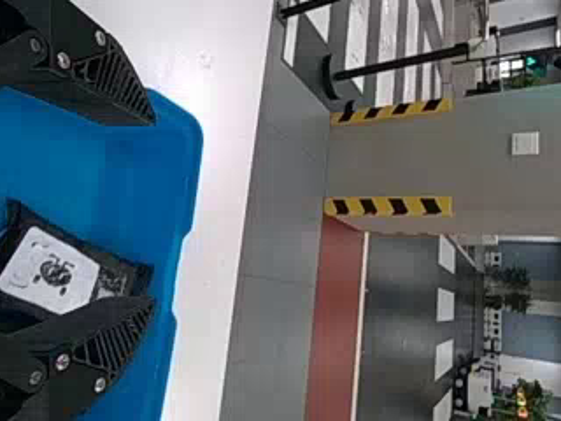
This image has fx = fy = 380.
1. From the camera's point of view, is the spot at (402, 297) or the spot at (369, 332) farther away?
the spot at (402, 297)
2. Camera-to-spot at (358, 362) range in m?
approx. 3.12 meters
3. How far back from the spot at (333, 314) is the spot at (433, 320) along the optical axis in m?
approx. 3.19 meters
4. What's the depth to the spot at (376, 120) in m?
approx. 2.49 meters
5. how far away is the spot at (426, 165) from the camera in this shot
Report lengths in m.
approx. 2.24 meters
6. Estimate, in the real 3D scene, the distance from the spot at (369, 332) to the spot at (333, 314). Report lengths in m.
approx. 0.85 meters
